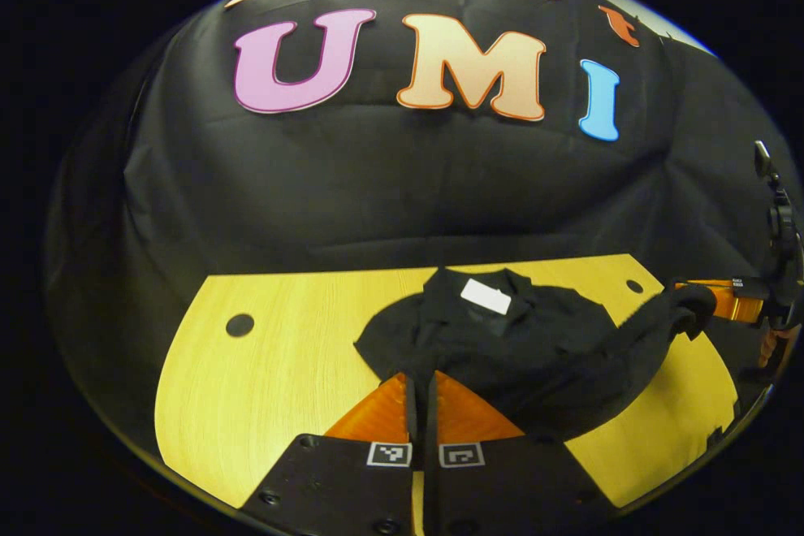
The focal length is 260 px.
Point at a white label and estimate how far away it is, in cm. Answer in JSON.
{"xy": [486, 296], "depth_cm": 44.6}
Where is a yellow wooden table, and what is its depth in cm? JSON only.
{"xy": [271, 371], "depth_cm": 26.2}
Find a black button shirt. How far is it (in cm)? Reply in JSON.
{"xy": [524, 347], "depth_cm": 33.7}
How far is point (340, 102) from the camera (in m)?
0.390
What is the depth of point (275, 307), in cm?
36.4
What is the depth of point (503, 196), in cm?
61.0
